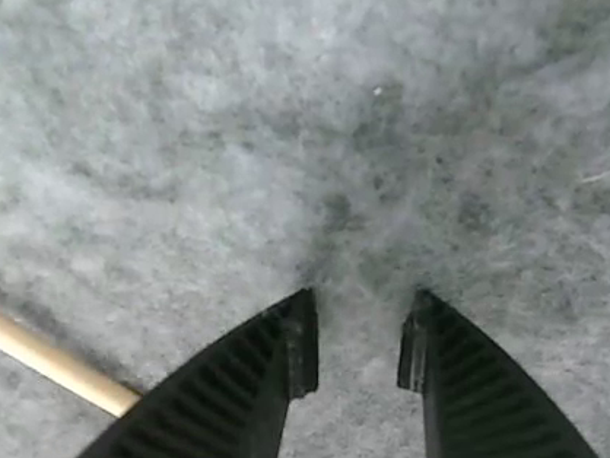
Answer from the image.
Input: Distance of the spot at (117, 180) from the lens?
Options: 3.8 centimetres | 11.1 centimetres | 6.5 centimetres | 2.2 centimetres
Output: 11.1 centimetres
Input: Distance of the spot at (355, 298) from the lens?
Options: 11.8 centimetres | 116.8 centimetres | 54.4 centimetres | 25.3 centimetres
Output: 11.8 centimetres
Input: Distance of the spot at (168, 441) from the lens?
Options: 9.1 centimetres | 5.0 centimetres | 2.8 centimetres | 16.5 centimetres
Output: 9.1 centimetres
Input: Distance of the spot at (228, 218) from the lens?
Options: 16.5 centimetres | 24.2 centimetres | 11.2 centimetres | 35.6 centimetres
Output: 11.2 centimetres
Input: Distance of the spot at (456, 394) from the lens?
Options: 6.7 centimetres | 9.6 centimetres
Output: 9.6 centimetres
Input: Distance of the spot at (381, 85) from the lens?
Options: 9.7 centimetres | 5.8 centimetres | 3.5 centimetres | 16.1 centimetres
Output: 9.7 centimetres
